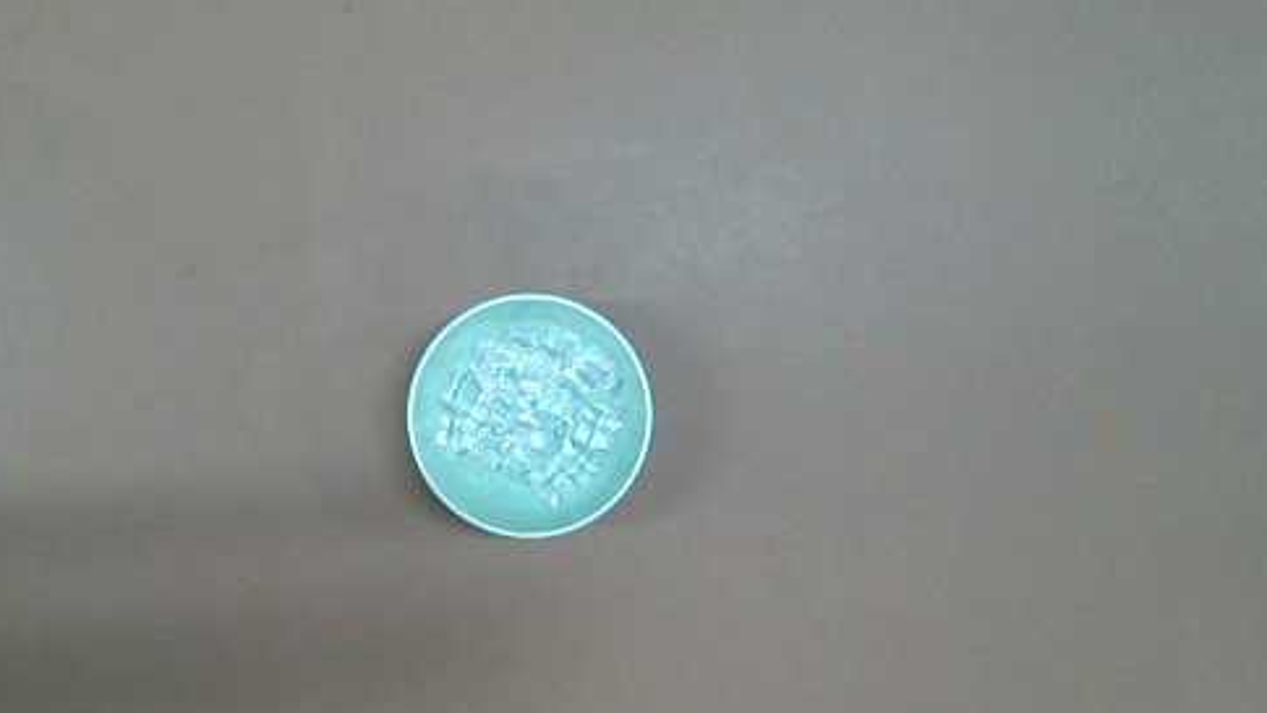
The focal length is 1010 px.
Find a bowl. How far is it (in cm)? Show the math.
Position in the image: (437, 466)
Opposite edges: (443, 329), (617, 503)
Span in pixels = sqrt((617 - 443)**2 + (503 - 329)**2) = 246 px
Real span ~ 13.6 cm
Depth = focal length * real span / span in pixels = 1010 * 13.6 / 246 = 55.8 cm
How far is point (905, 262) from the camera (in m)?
0.594
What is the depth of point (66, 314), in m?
0.598
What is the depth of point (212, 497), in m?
0.616
